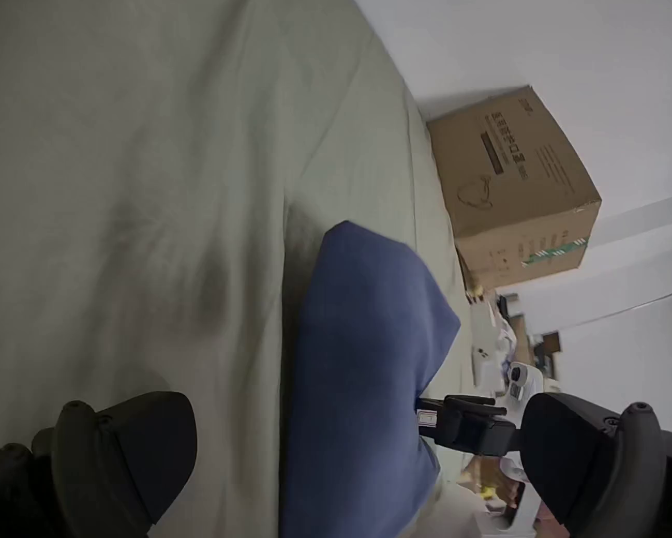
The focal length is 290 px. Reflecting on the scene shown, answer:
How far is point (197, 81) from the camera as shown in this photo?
130 millimetres

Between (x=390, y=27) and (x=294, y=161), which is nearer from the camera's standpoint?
(x=294, y=161)

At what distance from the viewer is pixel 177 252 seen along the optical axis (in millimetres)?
113

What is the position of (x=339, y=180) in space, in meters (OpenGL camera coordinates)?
(0.002, 0.078, -0.250)

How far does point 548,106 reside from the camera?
93.3 cm

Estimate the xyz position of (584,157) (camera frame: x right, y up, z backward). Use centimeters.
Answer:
(137.2, 61.2, -115.1)

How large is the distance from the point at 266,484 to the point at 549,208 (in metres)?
0.921

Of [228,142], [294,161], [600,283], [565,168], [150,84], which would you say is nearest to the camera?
[150,84]

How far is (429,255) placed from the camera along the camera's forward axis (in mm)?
477

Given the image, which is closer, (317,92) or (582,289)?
(317,92)

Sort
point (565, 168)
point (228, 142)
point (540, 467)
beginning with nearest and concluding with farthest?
point (540, 467), point (228, 142), point (565, 168)

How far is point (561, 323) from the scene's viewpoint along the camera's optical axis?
7.914 ft

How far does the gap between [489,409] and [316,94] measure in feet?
1.124

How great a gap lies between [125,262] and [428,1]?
42.10 inches

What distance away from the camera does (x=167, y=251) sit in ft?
0.357

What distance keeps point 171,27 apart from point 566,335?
3509 millimetres

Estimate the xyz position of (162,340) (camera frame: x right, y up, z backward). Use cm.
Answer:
(-6.7, -2.8, -9.9)

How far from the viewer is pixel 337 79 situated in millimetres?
308

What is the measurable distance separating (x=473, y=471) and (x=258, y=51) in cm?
157.6

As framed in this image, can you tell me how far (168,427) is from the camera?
67 mm

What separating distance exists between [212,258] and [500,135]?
3.613 feet

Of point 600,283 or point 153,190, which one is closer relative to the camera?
point 153,190

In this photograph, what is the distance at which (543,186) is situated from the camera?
72.7 cm
